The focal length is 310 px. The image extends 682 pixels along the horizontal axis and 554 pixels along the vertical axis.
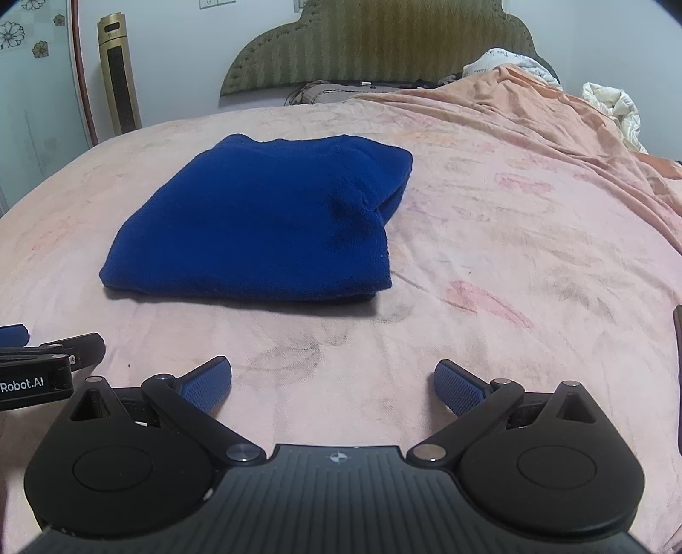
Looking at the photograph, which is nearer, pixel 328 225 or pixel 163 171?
pixel 328 225

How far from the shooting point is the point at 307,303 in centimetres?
18.9

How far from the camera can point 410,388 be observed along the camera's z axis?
146 mm

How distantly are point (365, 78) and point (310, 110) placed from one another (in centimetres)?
95.2

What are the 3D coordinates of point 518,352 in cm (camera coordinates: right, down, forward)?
(10.2, 3.8, 15.4)

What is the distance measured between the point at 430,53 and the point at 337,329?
5.526ft

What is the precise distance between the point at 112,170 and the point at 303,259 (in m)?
0.482

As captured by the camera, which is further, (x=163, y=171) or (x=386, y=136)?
(x=386, y=136)

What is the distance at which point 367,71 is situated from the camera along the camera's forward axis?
4.237 feet

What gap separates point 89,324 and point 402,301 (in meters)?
0.213

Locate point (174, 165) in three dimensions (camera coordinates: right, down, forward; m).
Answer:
(-0.235, -0.175, 0.397)

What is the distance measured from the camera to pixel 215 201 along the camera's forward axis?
231 mm

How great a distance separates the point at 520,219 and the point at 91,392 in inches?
12.80

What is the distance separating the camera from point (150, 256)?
0.617 ft

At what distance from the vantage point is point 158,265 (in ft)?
0.606

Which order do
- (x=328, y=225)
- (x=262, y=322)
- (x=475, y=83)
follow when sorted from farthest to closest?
(x=475, y=83), (x=328, y=225), (x=262, y=322)

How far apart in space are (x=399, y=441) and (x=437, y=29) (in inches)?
69.92

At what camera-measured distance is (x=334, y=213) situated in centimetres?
21.2

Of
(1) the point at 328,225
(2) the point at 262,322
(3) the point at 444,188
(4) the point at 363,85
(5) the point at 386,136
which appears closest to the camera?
(2) the point at 262,322

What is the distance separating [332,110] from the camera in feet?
2.044

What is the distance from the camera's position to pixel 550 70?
4.294 ft

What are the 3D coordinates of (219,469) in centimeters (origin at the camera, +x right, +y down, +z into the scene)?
(-2.4, 3.8, 5.4)
